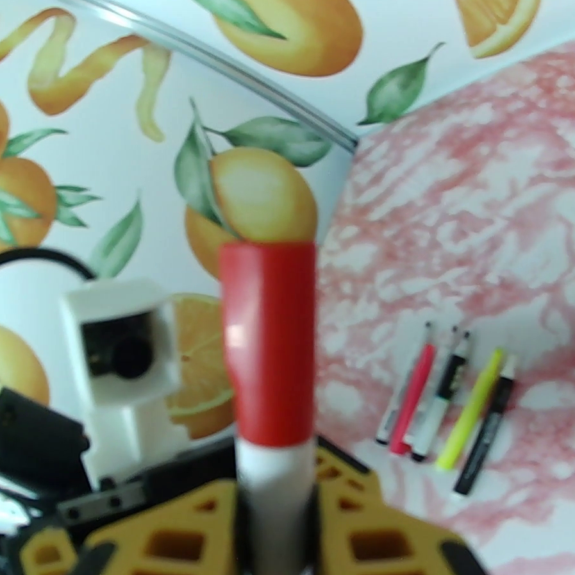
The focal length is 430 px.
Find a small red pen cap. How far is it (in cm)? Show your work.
Pixel: (269, 281)
Edge pixels: (224, 345), (314, 345)
Size in pixels = 314 − 224 = 90 px
Real size ≈ 1.6 cm
Distance from the camera = focal length × real size / size in pixels = 430 × 1.6 / 90 = 7.6 cm
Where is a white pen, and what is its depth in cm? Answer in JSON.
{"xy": [423, 440], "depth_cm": 36.3}
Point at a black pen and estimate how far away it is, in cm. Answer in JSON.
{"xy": [502, 390], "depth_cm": 31.2}
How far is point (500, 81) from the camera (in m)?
0.47
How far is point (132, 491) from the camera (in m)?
0.15
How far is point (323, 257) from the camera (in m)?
0.74
